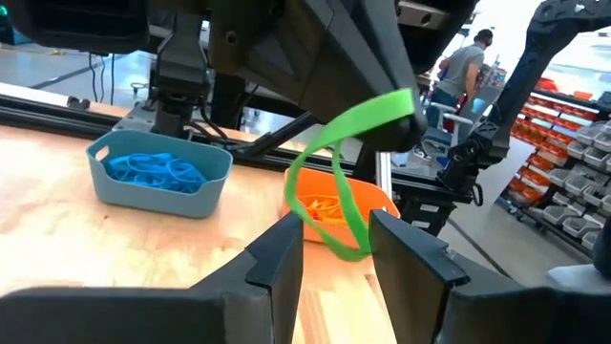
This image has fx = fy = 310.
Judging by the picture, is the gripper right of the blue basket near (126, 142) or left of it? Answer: right
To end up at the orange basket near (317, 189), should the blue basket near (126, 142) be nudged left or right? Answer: right
